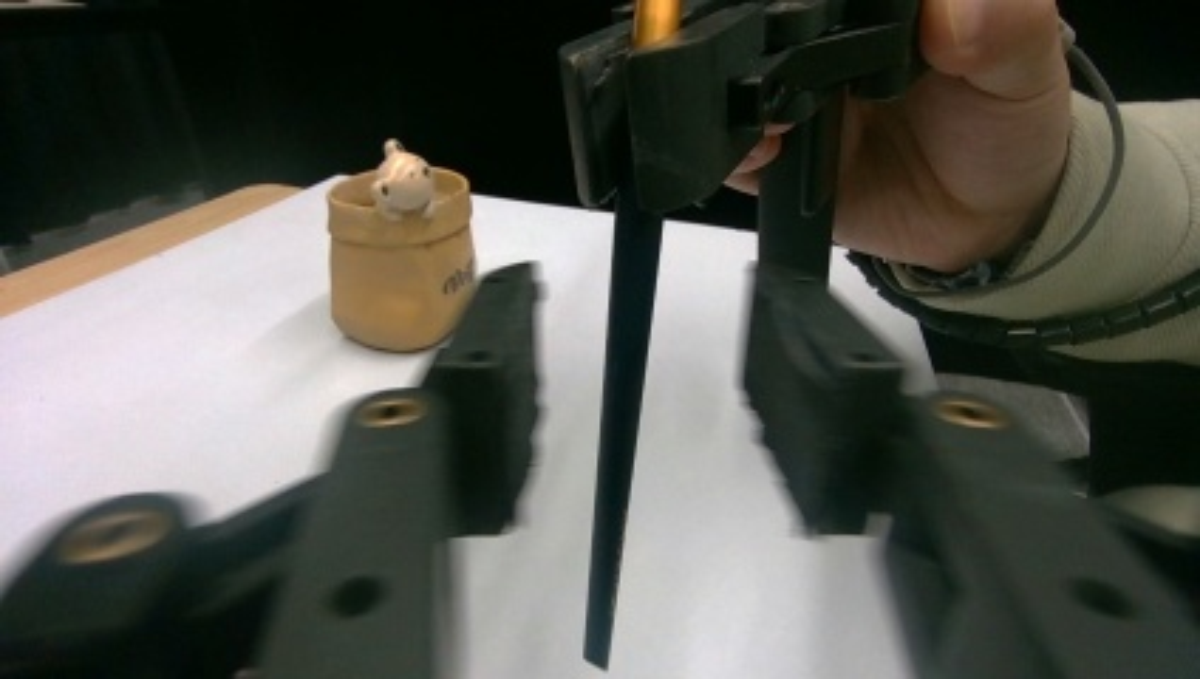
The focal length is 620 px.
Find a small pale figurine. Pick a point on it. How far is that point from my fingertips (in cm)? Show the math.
Where the fingertips would meet: pixel (627, 313), depth ≈ 10.8 cm
Small pale figurine: pixel (403, 188), depth ≈ 28.0 cm
Ahead = object depth - fingertip depth = 28.0 - 10.8 = 17.2 cm
Right of the fingertips ≈ -9.5 cm
Down from the fingertips ≈ -6.5 cm
Total distance = √(ahead² + right² + down²) = √(17.2² + (-9.5)² + (-6.5)²) = 20.7 cm
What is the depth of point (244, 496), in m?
0.238
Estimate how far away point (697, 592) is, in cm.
21.3
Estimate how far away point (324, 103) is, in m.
1.073
